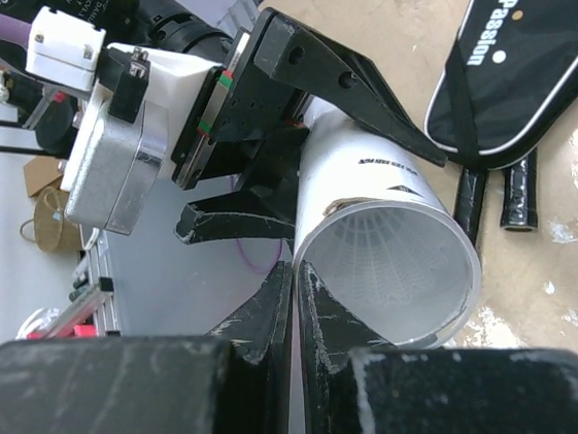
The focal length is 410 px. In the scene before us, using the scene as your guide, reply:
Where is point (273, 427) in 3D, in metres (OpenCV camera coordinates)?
(-0.002, 0.032, 0.061)

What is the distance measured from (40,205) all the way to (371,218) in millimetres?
2657

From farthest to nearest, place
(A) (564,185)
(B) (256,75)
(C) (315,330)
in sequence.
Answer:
(A) (564,185), (B) (256,75), (C) (315,330)

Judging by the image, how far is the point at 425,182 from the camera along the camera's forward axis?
161mm

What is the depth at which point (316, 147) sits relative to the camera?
21.3 cm

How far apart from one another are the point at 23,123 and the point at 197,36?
1.526 metres

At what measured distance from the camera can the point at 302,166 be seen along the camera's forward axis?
21.8cm

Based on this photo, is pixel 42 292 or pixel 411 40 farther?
pixel 42 292

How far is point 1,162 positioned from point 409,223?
10.229ft

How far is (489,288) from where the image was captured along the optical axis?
14.26 inches

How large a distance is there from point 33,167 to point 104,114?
2987 mm

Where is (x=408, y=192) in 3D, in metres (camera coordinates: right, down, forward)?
(0.041, -0.009, 0.140)

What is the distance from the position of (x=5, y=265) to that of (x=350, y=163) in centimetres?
263.9

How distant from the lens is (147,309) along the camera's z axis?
26.88 inches

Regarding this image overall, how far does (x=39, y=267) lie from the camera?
93.60 inches

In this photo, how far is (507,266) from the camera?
35.6cm

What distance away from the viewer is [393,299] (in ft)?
0.553

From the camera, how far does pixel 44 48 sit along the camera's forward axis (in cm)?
11.9

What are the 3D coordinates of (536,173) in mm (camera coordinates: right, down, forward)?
(214, -37, 342)

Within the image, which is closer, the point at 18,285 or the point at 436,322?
the point at 436,322

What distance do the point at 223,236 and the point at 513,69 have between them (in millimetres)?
298

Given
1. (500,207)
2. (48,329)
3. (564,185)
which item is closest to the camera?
(564,185)
